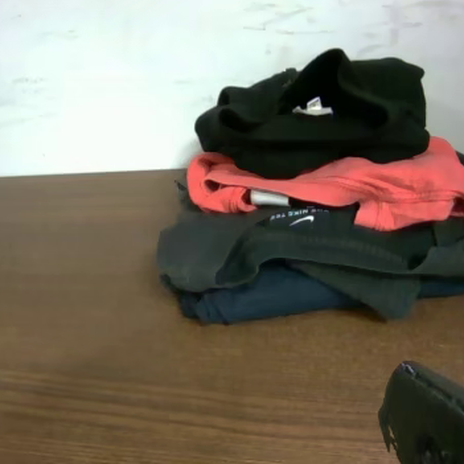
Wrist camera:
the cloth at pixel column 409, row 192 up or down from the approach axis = down
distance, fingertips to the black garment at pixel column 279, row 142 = 28 cm
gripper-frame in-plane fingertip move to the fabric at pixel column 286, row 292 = 8 cm right, 12 cm down
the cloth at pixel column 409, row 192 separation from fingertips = 28 cm
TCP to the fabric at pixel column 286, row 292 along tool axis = 21 cm
